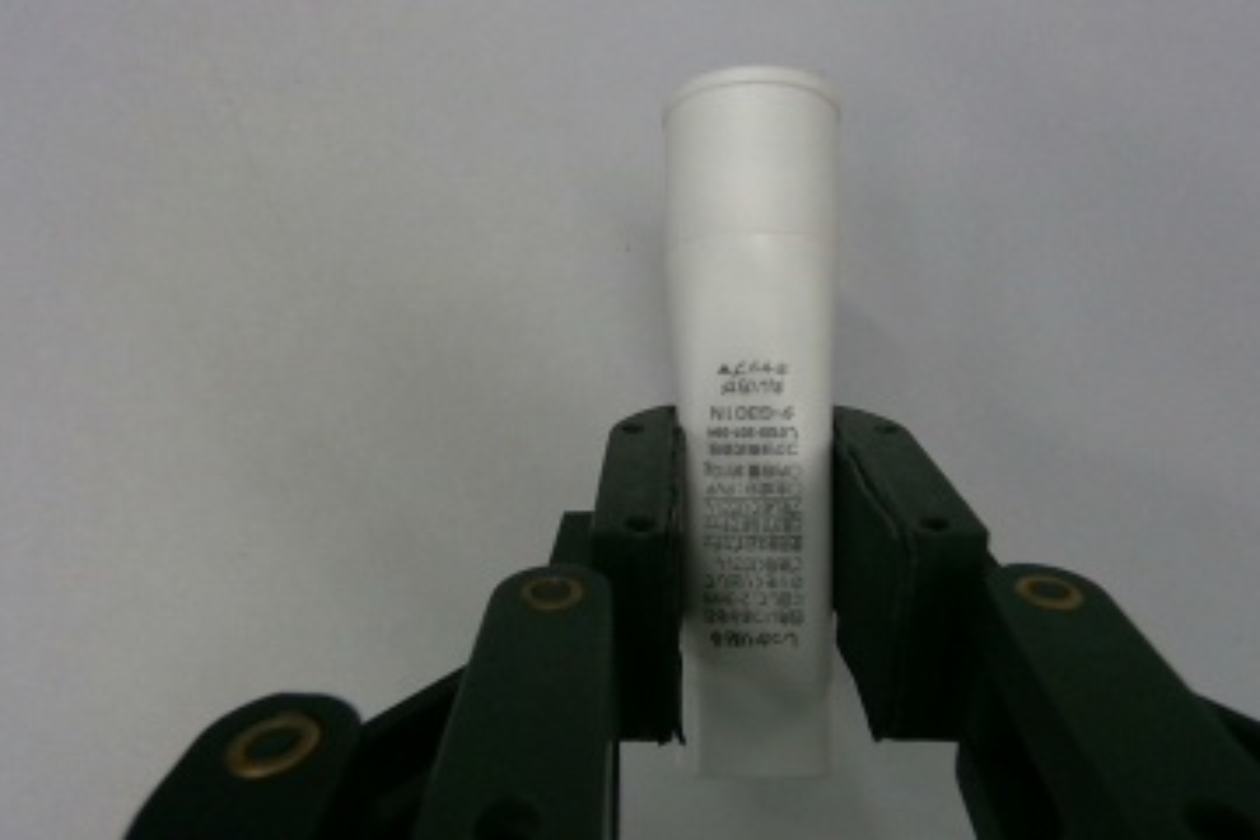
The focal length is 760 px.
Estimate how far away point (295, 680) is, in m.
0.14
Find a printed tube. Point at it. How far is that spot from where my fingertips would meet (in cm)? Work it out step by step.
Where the fingertips would meet: pixel (744, 463), depth ~ 11.2 cm
Printed tube: pixel (750, 351), depth ~ 8.2 cm
Ahead = object depth - fingertip depth = 8.2 - 11.2 = -3.0 cm
Right of the fingertips ~ -0.2 cm
Down from the fingertips ~ -1.4 cm
Distance = sqrt(ahead**2 + right**2 + down**2) = sqrt((-3.0)**2 + (-0.2)**2 + (-1.4)**2) = 3.3 cm
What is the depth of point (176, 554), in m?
0.15
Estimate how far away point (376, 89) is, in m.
0.16
